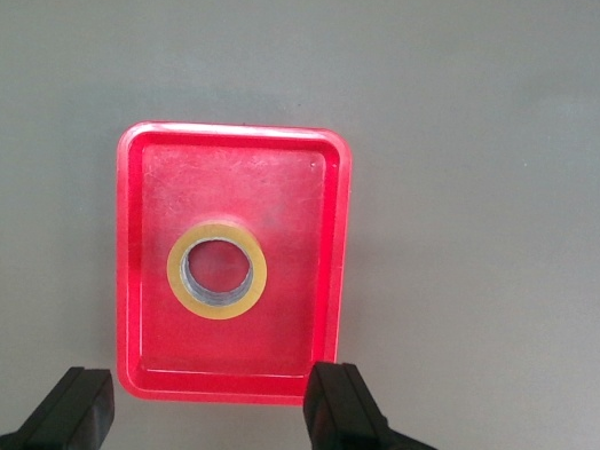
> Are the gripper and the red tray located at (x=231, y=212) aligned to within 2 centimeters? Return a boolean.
false
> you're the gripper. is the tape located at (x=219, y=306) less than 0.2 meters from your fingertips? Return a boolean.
false
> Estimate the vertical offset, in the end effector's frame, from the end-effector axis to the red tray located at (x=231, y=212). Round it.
up: 4 centimeters
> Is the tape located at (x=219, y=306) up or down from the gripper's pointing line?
down
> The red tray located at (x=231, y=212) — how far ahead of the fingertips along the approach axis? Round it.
38 centimeters
